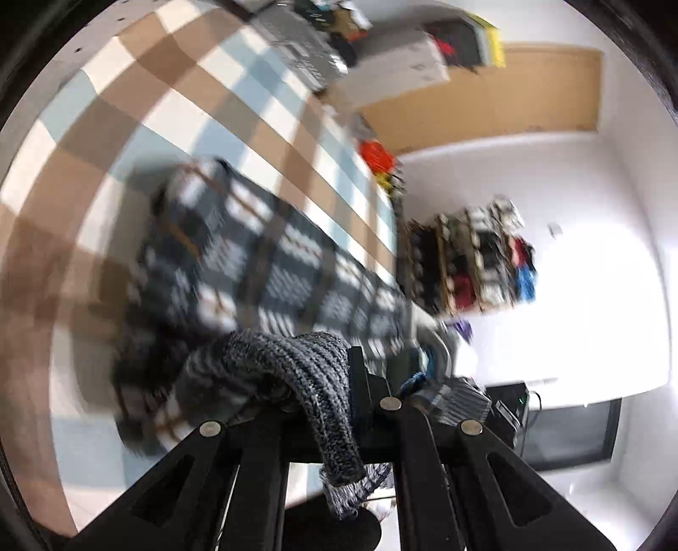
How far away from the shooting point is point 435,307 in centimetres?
147.7

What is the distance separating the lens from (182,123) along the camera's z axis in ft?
0.636

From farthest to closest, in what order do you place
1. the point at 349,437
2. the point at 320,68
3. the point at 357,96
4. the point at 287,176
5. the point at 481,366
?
1. the point at 481,366
2. the point at 357,96
3. the point at 320,68
4. the point at 287,176
5. the point at 349,437

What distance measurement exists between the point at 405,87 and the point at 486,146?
3.834 ft

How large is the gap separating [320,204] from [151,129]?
28.1cm

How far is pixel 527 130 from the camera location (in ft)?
4.595

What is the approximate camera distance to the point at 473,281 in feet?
4.497

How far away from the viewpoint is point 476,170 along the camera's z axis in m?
1.732

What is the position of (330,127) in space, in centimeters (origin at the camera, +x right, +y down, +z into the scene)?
(-1.7, -32.3, 45.1)

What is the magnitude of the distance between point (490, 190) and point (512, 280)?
2.731 ft

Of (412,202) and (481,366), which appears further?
(412,202)

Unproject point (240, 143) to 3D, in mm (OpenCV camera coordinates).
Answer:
(-120, -177, 266)

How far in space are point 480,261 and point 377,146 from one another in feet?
3.249

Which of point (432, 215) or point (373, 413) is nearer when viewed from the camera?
point (373, 413)

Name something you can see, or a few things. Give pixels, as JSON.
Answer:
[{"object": "checked bed", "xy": [140, 102]}, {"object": "sweater", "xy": [271, 271]}]

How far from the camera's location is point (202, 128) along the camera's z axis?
21.7 centimetres

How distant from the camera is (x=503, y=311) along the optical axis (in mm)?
1408

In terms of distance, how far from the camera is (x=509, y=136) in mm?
1531
